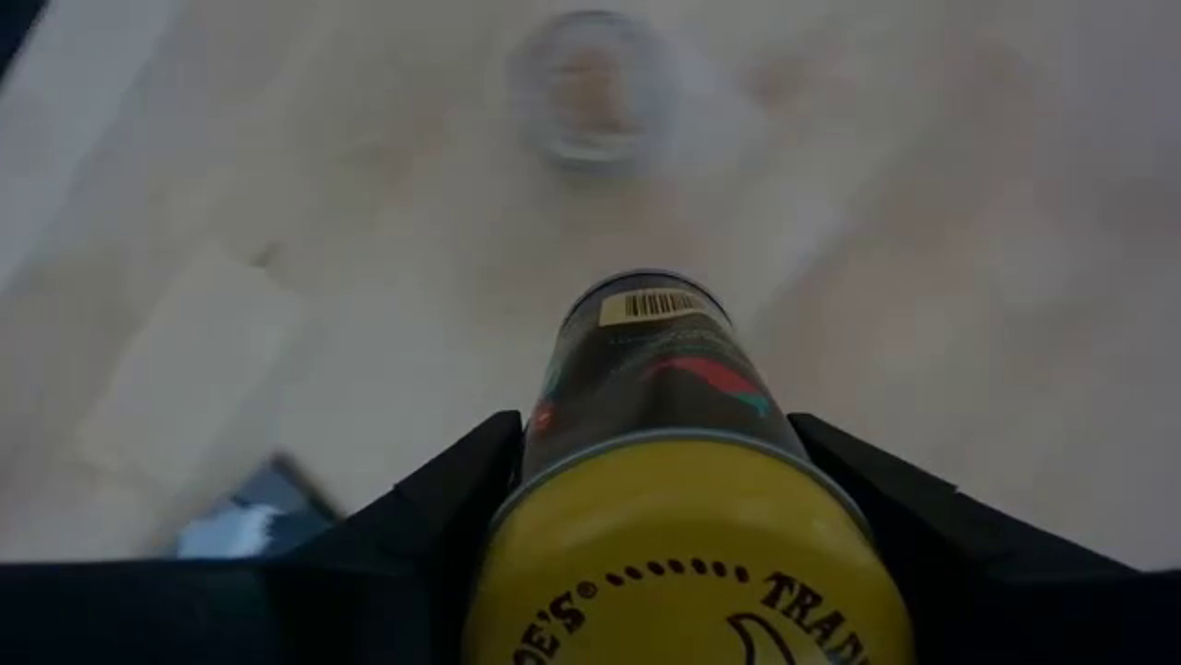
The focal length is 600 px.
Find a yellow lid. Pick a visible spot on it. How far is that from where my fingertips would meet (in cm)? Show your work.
Where the fingertips would meet: pixel (652, 437), depth ≈ 10.9 cm
Yellow lid: pixel (683, 555), depth ≈ 5.9 cm
Forward = object depth - fingertip depth = 5.9 - 10.9 = -5.0 cm
Right of the fingertips ≈ -0.2 cm
Down from the fingertips ≈ 0.3 cm
Distance = sqrt(forward^2 + right^2 + down^2) = sqrt((-5.0)^2 + (-0.2)^2 + 0.3^2) = 5.0 cm
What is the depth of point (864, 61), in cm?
20.4
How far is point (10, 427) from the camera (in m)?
0.220
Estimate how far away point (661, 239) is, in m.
0.215
